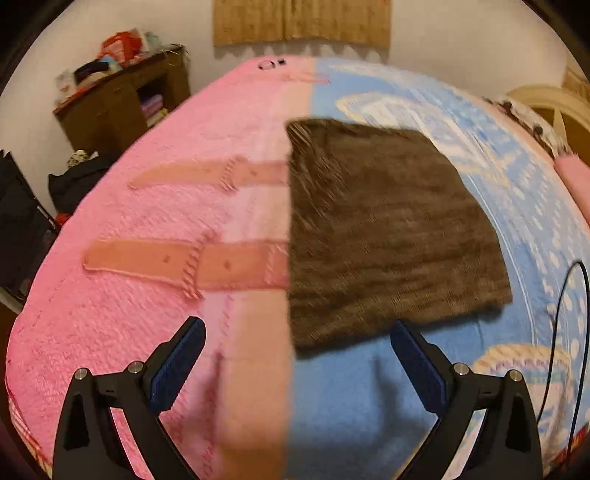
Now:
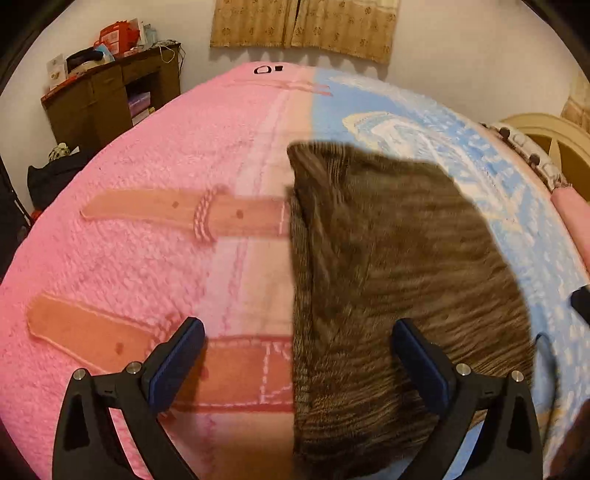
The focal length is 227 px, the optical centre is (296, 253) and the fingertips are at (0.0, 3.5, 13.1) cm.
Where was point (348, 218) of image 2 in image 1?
[326, 166]
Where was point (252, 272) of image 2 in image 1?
[263, 205]
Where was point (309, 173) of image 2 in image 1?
[299, 139]
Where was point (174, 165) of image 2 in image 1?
[199, 147]
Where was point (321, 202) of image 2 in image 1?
[307, 156]
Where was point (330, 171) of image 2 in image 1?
[315, 137]
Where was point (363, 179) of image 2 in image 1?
[340, 141]
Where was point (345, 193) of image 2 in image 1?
[326, 150]
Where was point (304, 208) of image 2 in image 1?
[297, 162]
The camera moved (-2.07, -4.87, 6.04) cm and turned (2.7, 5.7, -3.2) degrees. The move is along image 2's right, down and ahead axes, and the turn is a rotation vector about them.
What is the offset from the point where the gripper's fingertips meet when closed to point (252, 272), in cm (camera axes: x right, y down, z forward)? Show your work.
In image 1: (263, 205)
Lens distortion: small
With the camera's turn undone = (263, 205) rotated by (-2.7, -5.7, 3.2) degrees = (242, 213)
Shift in y = 213 - 272 = -59 px
Pixels from centre = 213 - 253 = -40 px
Depth = (focal length · move down - pixels from centre · move ahead) / shift = (227 · (-4.87) - (-40) · 6.04) / (-59) = (-1105.49 - (-241.6)) / (-59) = -863.89 / (-59) = 14.6 cm
Right of the camera ≈ -3.0 cm
Down from the camera ≈ 1.3 cm
Offset = (right, down, depth) - fingertips = (-3.0, 1.3, 14.6) - (0.0, 3.5, 13.1) = (-3.0, -2.2, 1.5) cm
Between the fingers? no
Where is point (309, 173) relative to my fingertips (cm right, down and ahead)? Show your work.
In image 1: (299, 139)
Lens distortion: small
With the camera's turn undone = (299, 139) rotated by (-2.7, -5.7, 3.2) degrees = (283, 152)
Shift in x = 283 - 309 = -26 px
Pixels from centre = 283 - 296 = -13 px
Depth = (focal length · move right - pixels from centre · move ahead) / shift = (227 · (-2.07) - (-13) · 6.04) / (-26) = (-469.89 - (-78.52)) / (-26) = -391.37 / (-26) = 15.1 cm
Right of the camera ≈ 0.9 cm
Down from the camera ≈ -5.6 cm
Offset = (right, down, depth) - fingertips = (0.9, -5.6, 15.1) - (0.0, 3.5, 13.1) = (0.9, -9.1, 2.0) cm
Between the fingers? no
